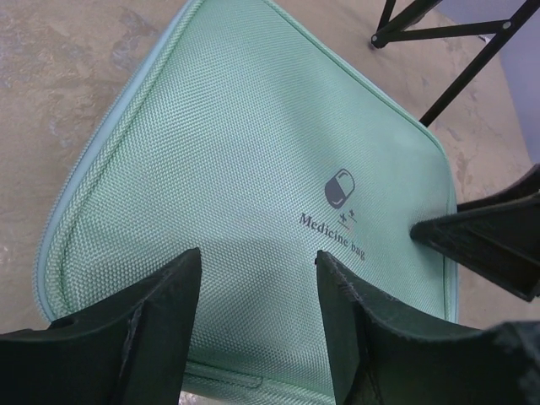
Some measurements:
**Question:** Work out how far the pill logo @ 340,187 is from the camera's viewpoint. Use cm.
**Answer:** Looks like 21.2 centimetres.

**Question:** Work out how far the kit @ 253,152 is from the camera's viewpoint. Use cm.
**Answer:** Looks like 17.9 centimetres.

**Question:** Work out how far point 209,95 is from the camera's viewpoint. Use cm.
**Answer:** Looks like 17.4 centimetres.

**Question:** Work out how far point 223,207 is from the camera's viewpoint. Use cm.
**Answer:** Looks like 16.1 centimetres.

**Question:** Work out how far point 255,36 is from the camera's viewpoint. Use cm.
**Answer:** Looks like 21.0 centimetres.

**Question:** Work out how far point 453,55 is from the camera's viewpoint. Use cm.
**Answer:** Looks like 58.6 centimetres.

